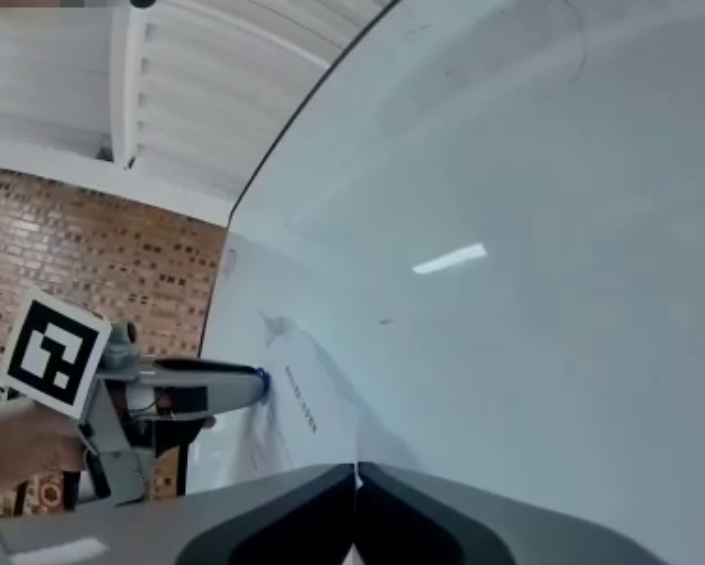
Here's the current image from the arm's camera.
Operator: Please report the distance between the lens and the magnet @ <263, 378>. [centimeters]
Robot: 23.0 cm
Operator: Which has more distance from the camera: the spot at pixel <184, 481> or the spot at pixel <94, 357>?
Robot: The spot at pixel <184, 481>
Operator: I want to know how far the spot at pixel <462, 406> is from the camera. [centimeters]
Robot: 9.5 cm
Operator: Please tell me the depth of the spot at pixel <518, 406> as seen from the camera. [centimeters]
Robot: 7.9 cm
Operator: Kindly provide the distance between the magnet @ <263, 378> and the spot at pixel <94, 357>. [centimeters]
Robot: 13.2 cm
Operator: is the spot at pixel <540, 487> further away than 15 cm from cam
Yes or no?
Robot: No
